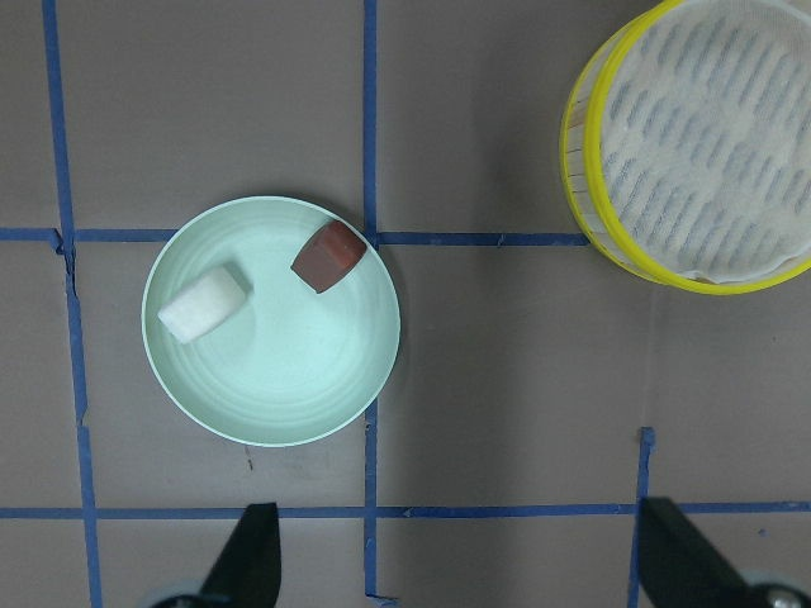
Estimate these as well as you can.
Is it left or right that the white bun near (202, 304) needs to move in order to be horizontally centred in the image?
Right
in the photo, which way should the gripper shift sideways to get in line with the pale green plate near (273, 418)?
Left
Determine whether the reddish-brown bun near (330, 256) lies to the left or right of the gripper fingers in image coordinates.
Left
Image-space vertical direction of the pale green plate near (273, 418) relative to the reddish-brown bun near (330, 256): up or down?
Down
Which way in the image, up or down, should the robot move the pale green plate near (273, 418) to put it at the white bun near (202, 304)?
Up
